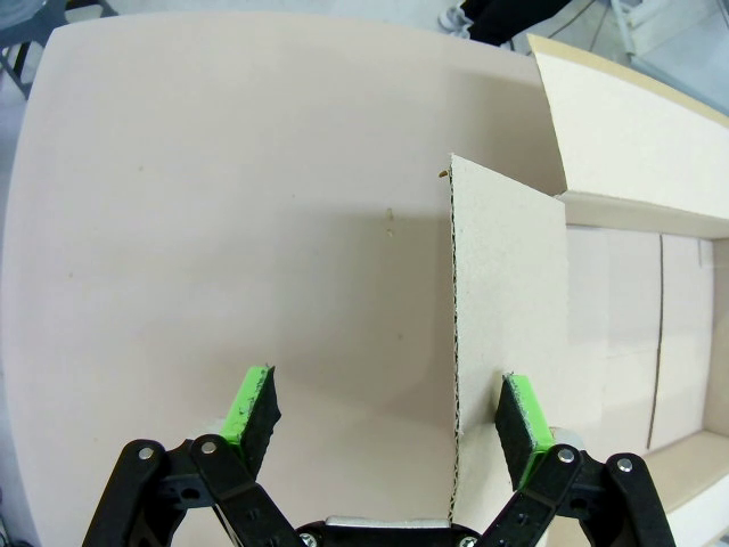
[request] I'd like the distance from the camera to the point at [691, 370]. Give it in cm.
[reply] 37.3cm from the camera.
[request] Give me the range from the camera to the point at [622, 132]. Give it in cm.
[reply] It's about 23.5cm away.
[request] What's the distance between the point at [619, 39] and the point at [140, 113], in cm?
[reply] roughly 206.3cm
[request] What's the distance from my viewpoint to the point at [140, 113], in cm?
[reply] Approximately 27.3cm.
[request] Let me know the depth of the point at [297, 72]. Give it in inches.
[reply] It's roughly 11.7in from the lens.
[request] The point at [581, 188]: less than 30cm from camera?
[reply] Yes
